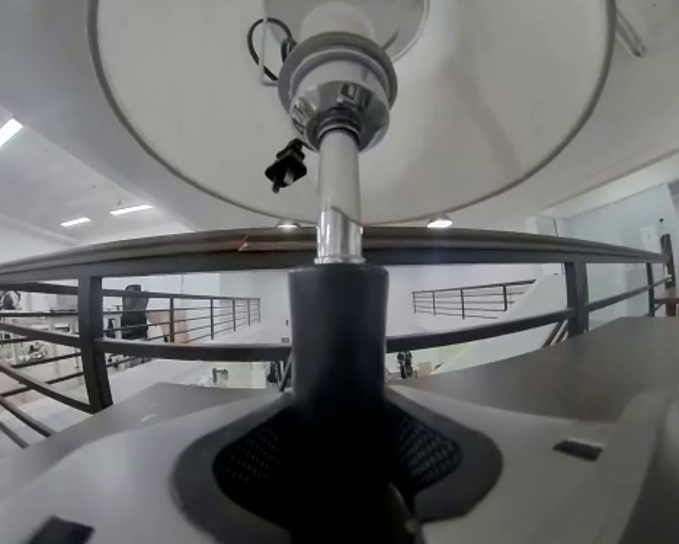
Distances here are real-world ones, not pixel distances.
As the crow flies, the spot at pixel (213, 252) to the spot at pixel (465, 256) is 51cm.
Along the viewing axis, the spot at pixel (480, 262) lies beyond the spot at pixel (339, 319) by 36cm.
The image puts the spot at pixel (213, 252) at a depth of 38cm.
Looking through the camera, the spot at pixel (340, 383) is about 8cm away.
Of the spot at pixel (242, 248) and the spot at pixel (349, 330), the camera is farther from the spot at pixel (242, 248).
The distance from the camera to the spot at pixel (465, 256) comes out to 44cm.
